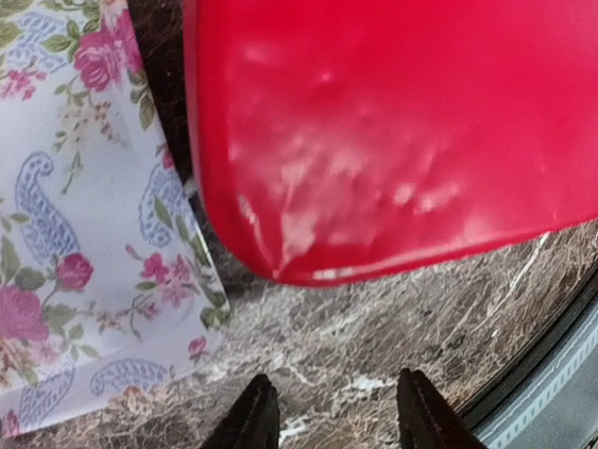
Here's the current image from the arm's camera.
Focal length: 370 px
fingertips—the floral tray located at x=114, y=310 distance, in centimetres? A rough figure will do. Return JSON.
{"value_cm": 8}

